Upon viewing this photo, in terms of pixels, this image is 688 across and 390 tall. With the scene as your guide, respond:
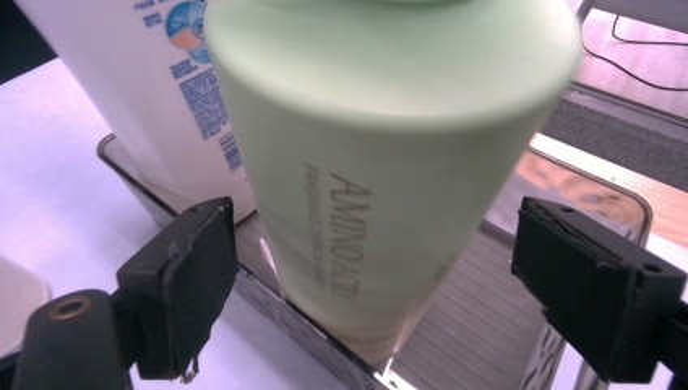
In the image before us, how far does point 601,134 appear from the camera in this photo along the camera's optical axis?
1.213m

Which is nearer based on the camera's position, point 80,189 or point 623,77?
point 80,189

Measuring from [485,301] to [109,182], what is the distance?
11.51 inches

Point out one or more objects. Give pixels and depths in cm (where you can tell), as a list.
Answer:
- green bottle [390, 163]
- tray floor [477, 319]: 21.8 cm

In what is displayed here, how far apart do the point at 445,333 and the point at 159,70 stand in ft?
0.675

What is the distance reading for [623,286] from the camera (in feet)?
0.212

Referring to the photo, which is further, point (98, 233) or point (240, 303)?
point (98, 233)

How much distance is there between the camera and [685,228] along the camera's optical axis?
0.273 meters

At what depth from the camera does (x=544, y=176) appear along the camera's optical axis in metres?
0.208

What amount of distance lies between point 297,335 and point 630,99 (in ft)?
5.379

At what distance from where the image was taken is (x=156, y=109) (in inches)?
6.24

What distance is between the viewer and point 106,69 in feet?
0.452

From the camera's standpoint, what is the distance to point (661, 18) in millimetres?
1136

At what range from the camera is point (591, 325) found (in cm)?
7.2

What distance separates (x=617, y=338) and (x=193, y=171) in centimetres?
18.9

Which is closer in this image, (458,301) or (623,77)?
(458,301)

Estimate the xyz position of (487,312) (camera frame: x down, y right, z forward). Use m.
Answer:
(0.074, 0.090, 0.220)

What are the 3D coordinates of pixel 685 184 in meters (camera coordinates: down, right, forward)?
(-0.031, 1.062, 1.089)
